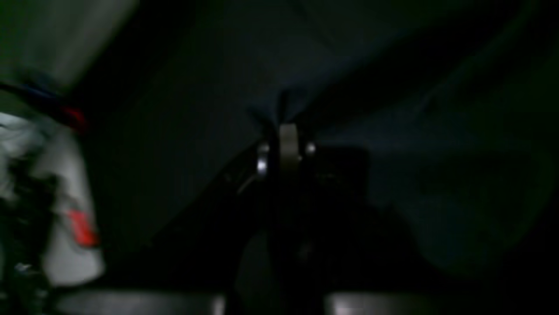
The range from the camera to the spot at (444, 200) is 7.1 inches.
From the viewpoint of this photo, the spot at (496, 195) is 6.5 inches away.
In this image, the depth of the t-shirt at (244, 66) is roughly 12.1 inches.
